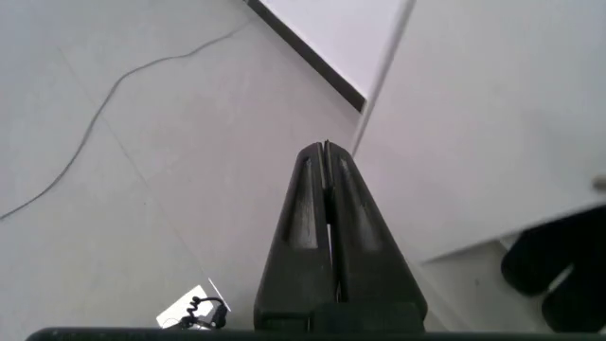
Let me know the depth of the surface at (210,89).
It's roughly 1.185m from the lens.
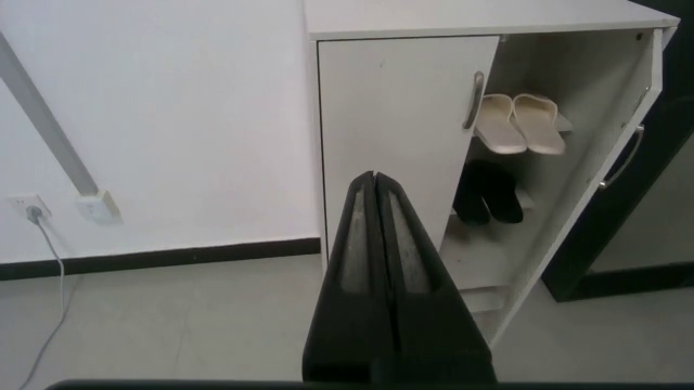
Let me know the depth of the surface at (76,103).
It's roughly 0.756m from the lens.
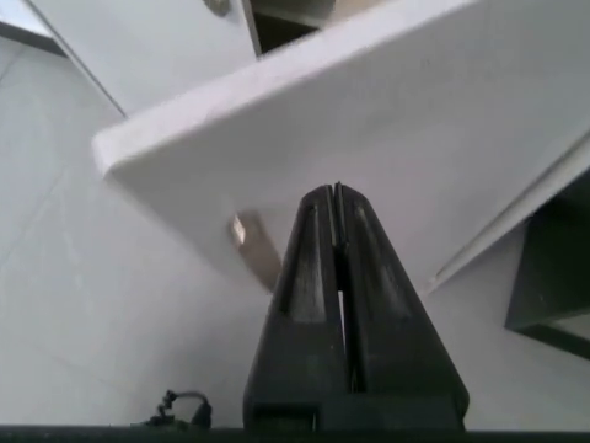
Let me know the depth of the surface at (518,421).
It's roughly 0.736m from the lens.
